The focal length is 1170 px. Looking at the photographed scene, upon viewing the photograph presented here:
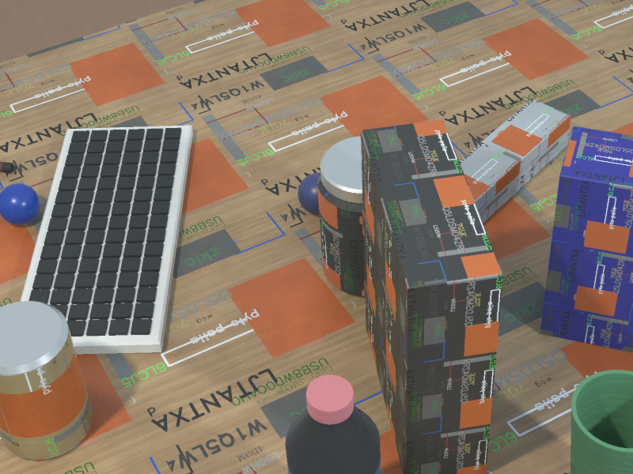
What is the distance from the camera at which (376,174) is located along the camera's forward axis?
818 mm

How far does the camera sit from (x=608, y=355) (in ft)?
3.178

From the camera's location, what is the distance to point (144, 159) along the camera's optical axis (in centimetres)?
115.9

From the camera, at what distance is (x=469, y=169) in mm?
1091

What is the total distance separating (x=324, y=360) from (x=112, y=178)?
1.005 ft

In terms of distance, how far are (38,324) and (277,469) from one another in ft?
0.698

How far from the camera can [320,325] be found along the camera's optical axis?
3.306ft

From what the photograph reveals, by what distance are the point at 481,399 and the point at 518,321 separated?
0.191 meters

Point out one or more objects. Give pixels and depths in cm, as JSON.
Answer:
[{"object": "can", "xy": [39, 382], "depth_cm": 85.7}, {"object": "ball", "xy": [19, 204], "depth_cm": 109.5}]

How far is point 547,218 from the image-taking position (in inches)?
43.06

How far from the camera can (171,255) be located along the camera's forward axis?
1062mm

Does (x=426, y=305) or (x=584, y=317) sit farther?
(x=584, y=317)

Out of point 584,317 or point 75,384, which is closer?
point 75,384

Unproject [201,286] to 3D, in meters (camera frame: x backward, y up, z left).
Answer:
(-1.050, -0.044, 0.103)

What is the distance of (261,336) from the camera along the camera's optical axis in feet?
3.288

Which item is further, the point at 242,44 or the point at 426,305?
the point at 242,44

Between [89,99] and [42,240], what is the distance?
0.784 feet

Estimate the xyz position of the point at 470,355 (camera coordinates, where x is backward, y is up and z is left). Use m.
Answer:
(-0.790, -0.080, -0.104)
